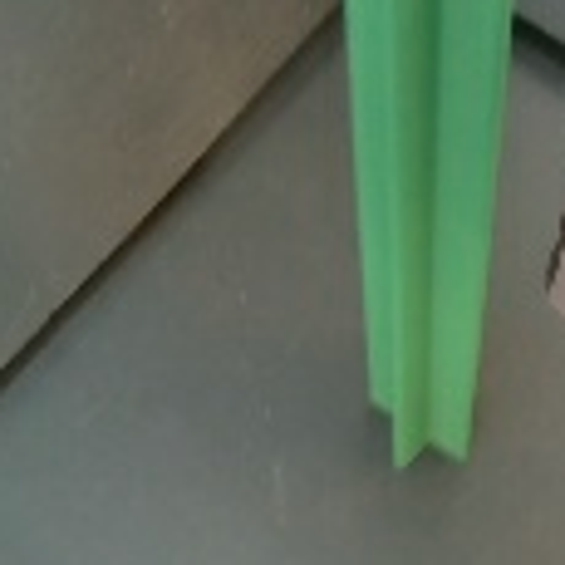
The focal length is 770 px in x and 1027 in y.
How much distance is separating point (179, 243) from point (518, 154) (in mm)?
131

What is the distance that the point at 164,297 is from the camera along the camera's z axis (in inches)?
11.04

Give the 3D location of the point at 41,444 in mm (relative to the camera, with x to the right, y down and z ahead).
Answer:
(-78, 39, 260)

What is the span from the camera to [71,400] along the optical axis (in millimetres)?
266

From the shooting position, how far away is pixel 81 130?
0.28 metres

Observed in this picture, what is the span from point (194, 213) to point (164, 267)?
0.02 m

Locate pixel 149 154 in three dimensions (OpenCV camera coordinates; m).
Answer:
(-0.049, -0.036, 0.289)

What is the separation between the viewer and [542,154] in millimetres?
288

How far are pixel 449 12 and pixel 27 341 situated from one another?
184 millimetres

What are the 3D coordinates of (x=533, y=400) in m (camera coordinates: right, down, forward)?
(0.081, 0.028, 0.243)

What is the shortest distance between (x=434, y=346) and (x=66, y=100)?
148mm

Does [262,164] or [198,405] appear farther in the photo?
[262,164]

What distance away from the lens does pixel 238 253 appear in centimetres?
28.5

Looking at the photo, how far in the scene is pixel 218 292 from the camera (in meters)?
0.28

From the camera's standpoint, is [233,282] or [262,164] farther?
[262,164]

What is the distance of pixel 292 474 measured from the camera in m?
0.24

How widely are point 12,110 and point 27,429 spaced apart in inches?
3.17

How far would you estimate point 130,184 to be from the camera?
0.936 feet

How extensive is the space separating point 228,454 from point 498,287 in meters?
0.10

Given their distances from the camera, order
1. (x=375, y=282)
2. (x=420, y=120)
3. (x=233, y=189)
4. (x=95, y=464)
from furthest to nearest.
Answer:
(x=233, y=189)
(x=95, y=464)
(x=375, y=282)
(x=420, y=120)

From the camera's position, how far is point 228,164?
0.30 m

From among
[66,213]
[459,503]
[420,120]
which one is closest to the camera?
[420,120]
